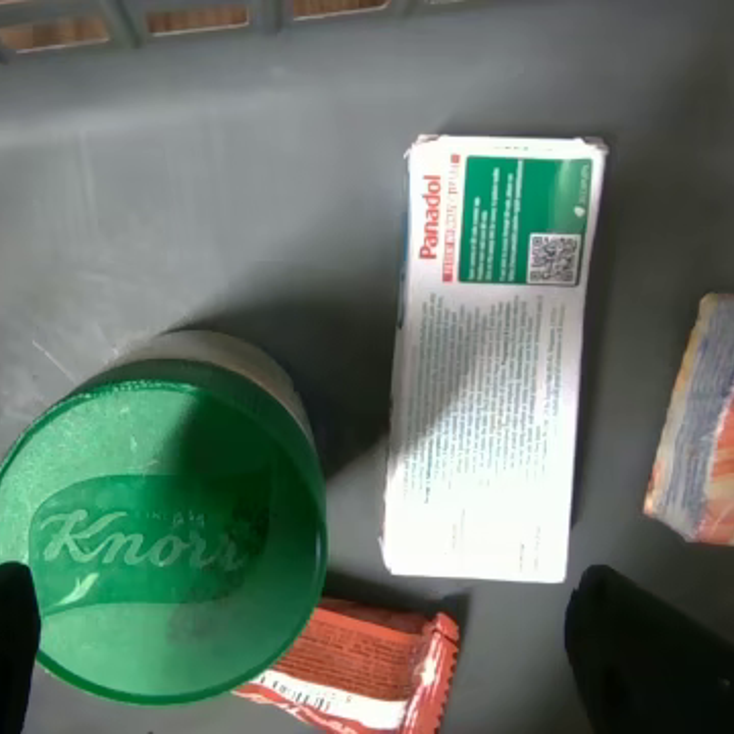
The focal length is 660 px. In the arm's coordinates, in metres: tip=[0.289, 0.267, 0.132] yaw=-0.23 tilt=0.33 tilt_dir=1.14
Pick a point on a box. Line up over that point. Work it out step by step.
Box: at (504, 192)
Where the gripper would land: (282, 527)
Offset right in the image ≈ 0.061 m
Offset up in the image ≈ 0.070 m
Image right, in the arm's axes = (cos(yaw), sin(yaw)) = (cos(-0.23), sin(-0.23)) = (0.974, -0.228)
Image up, in the arm's axes = (-sin(yaw), cos(yaw)) = (0.228, 0.974)
Move = offset right × image right + offset up × image up = 0.061 × (0.974, -0.228) + 0.070 × (0.228, 0.974) = (0.075, 0.054) m
Goal = tip + move = (0.289, 0.267) + (0.075, 0.054) = (0.364, 0.321) m
Distance to move = √(0.075² + 0.054²) = 0.092 m
Lined up before the move (within 0.02 m)? 0.092 ≥ 0.02, so no
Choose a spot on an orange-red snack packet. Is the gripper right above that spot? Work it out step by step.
Orange-red snack packet: at (359, 679)
Where the gripper would land: (282, 527)
Offset right in the image ≈ 0.026 m
Offset up in the image ≈ -0.072 m
Image right, in the arm's axes = (cos(yaw), sin(yaw)) = (cos(-0.23), sin(-0.23)) = (0.974, -0.228)
Image up, in the arm's axes = (-sin(yaw), cos(yaw)) = (0.228, 0.974)
Move = offset right × image right + offset up × image up = 0.026 × (0.974, -0.228) + (-0.072) × (0.228, 0.974) = (0.009, -0.076) m
Goal = tip + move = (0.289, 0.267) + (0.009, -0.076) = (0.298, 0.191) m
Distance to move = √(0.009² + (-0.076)²) = 0.077 m
Lined up (within 0.02 m)? 0.077 ≥ 0.02, so no
